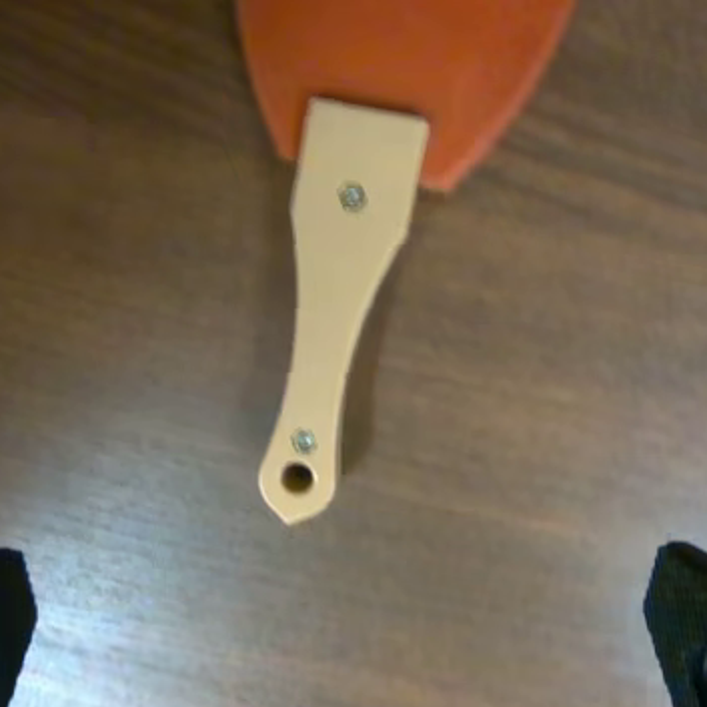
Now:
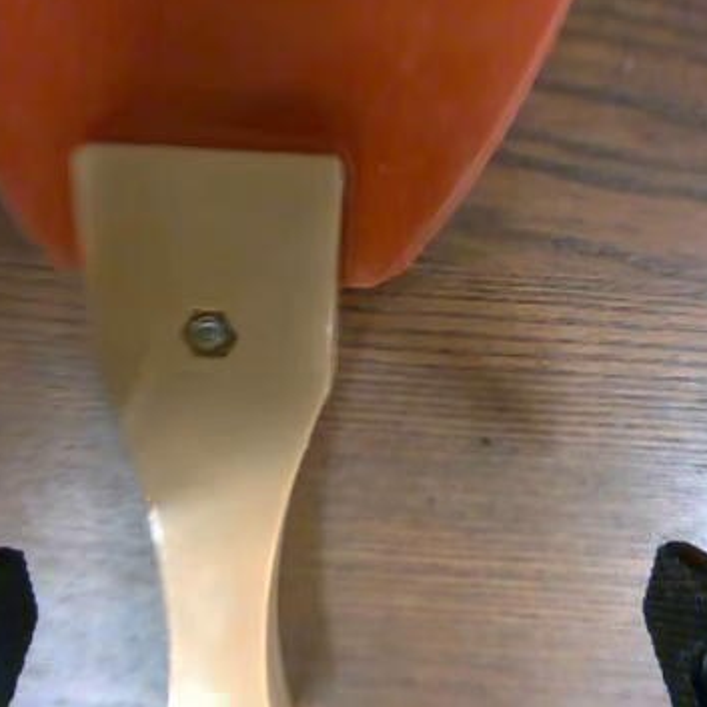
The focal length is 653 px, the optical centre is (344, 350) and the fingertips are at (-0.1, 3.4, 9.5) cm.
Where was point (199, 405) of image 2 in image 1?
[340, 234]
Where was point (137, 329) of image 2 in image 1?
[319, 189]
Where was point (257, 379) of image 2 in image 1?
[371, 224]
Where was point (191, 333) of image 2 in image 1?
[344, 195]
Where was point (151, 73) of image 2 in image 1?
[350, 72]
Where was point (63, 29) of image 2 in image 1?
[316, 47]
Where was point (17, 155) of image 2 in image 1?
[281, 99]
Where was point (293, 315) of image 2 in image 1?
[395, 193]
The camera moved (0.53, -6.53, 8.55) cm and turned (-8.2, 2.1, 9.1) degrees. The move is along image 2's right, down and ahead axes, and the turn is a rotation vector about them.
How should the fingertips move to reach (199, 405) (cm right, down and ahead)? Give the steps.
Match in image 1: (340, 234)
Lens distortion: small
Corrected for the turn = (340, 234) rotated by (8.2, -2.1, -9.1) degrees = (289, 139)
Disparity in y = 139 − 405 = -266 px
Pixels from centre = 139 − 350 = -211 px
Depth = (focal length × move down − pixels from centre × move ahead) ÷ disparity = (653 × (-6.53) − (-211) × 8.55) ÷ (-266) = (-4264.09 − (-1804.05)) ÷ (-266) = -2460.04 ÷ (-266) = 9.2 cm
Right of the camera = (x − centre x) × depth ÷ focal length = (199 − 344) × 9.2 ÷ 653 = -2.0 cm
Down from the camera = (y − centre y) × depth ÷ focal length = (405 − 350) × 9.2 ÷ 653 = 0.8 cm
Offset = (right, down, depth) − fingertips = (-2.0, 0.8, 9.2) − (-0.1, 3.4, 9.5) = (-1.9, -2.6, -0.3) cm
Between the fingers? no
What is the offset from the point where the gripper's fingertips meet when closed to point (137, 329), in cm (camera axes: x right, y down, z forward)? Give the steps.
Match in image 1: (319, 189)
Lens distortion: small
Corrected for the turn = (319, 189) rotated by (8.2, -2.1, -9.1) degrees = (259, 94)
Disparity in y = 94 − 329 = -235 px
Pixels from centre = 94 − 350 = -256 px
Depth = (focal length × move down − pixels from centre × move ahead) ÷ disparity = (653 × (-6.53) − (-256) × 8.55) ÷ (-235) = (-4264.09 − (-2188.8)) ÷ (-235) = -2075.29 ÷ (-235) = 8.8 cm
Right of the camera = (x − centre x) × depth ÷ focal length = (137 − 344) × 8.8 ÷ 653 = -2.8 cm
Down from the camera = (y − centre y) × depth ÷ focal length = (329 − 350) × 8.8 ÷ 653 = -0.3 cm
Offset = (right, down, depth) − fingertips = (-2.8, -0.3, 8.8) − (-0.1, 3.4, 9.5) = (-2.7, -3.7, -0.7) cm
Between the fingers? no
